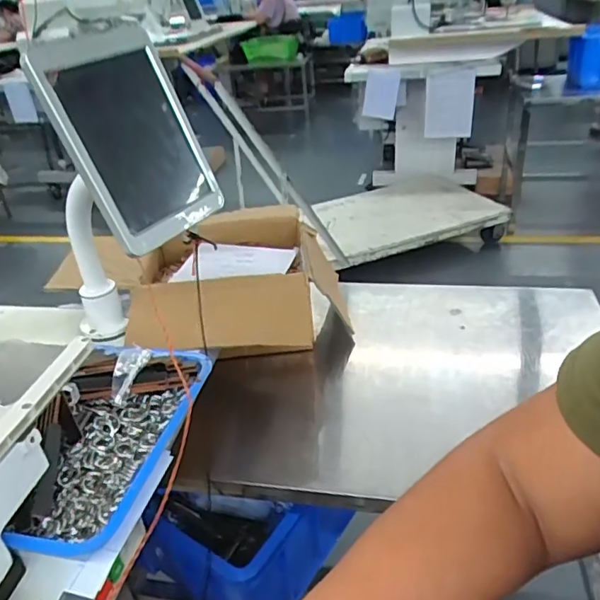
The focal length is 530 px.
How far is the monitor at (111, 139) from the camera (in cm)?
56.9
